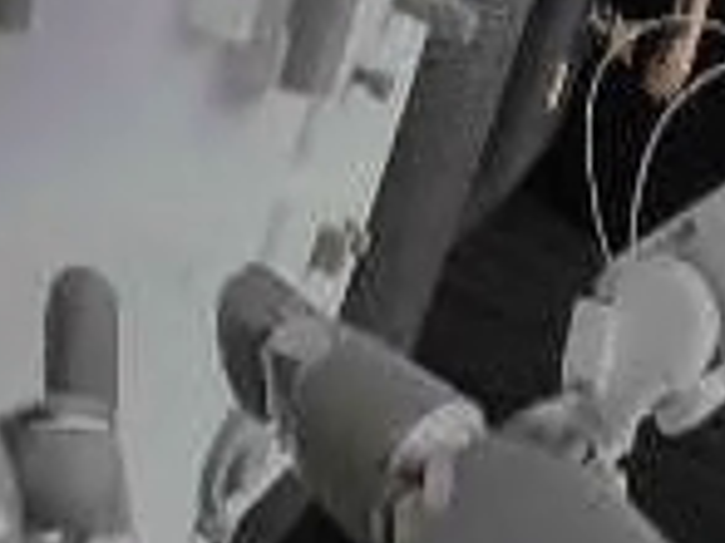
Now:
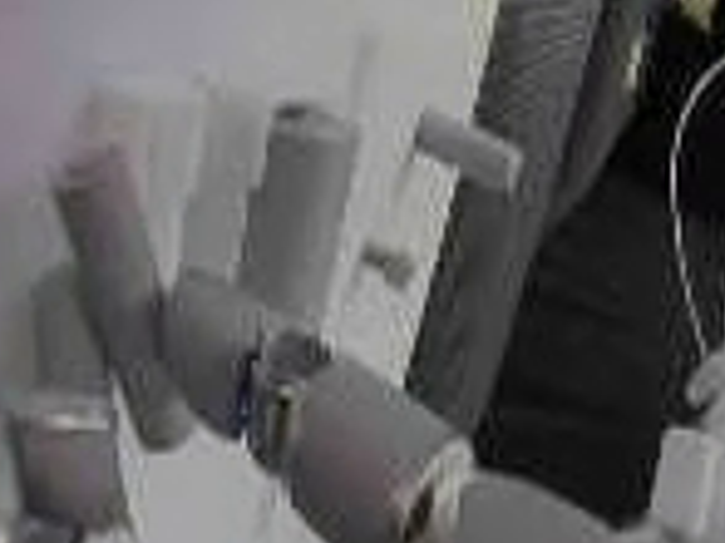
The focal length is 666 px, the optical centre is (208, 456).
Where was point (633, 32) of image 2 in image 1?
[558, 55]
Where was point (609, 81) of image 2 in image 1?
[533, 94]
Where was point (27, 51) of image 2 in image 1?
out of view
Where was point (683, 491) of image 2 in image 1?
[587, 350]
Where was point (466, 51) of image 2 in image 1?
out of view
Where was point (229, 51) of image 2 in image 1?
out of view
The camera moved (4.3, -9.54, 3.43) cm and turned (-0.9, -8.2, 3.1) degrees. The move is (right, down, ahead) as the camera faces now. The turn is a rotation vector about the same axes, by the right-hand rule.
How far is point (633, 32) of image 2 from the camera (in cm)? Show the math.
In image 1: (558, 55)
Lens distortion: too large to triangulate
Depth ≈ 114.2 cm
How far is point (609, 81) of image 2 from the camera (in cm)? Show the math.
In image 1: (533, 94)
Lens distortion: too large to triangulate
Depth ≈ 118.6 cm
